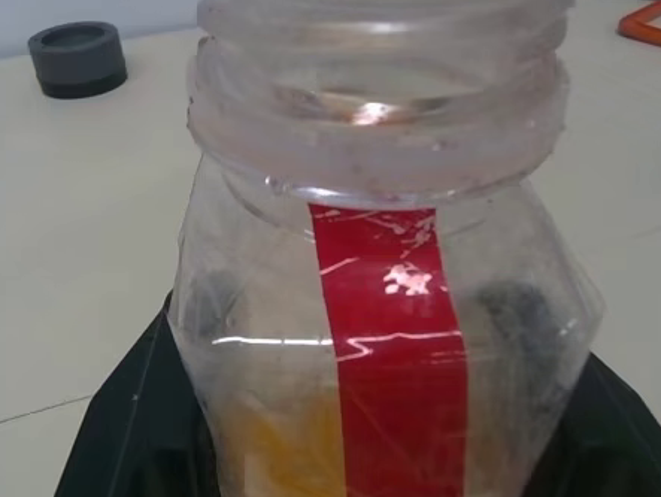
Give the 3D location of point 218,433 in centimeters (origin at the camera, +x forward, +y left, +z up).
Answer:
(6.5, 1.2, -2.0)

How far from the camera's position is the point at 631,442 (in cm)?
6.5

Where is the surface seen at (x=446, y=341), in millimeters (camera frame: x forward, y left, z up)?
(62, -12, -9)

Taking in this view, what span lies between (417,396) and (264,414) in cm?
1.6

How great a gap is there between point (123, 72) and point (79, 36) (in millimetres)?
47

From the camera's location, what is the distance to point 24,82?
0.412m

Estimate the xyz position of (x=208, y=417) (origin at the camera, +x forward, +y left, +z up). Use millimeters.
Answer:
(66, 14, -19)

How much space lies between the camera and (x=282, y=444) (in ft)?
0.205

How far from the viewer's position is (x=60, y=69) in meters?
0.380

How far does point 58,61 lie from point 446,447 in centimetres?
39.8

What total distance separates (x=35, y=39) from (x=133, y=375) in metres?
0.406

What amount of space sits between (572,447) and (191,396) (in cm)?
4.1

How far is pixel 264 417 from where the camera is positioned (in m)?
0.063

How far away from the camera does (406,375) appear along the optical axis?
0.195ft

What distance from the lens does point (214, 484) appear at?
0.218 feet

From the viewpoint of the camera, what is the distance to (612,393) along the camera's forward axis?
69mm

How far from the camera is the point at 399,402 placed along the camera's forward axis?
60 mm

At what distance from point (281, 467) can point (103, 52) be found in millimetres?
388
